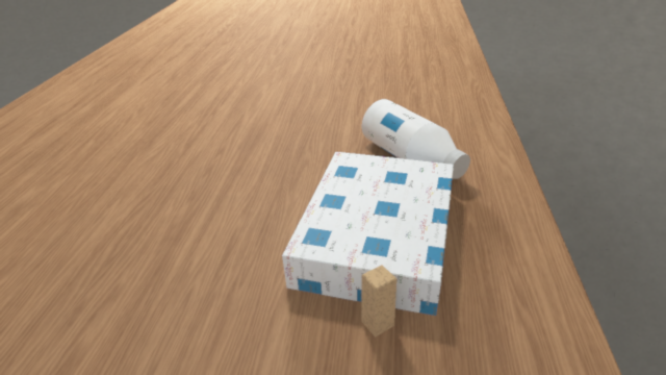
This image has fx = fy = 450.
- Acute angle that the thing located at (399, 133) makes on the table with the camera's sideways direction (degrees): 56°
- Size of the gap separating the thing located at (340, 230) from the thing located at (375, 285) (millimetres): 6 mm
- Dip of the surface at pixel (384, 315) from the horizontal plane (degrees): 90°
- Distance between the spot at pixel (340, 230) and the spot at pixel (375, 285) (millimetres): 84 mm
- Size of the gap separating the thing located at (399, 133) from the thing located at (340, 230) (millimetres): 4 mm
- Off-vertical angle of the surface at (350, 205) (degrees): 90°
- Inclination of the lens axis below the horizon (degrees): 35°
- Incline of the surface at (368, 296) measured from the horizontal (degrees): 90°
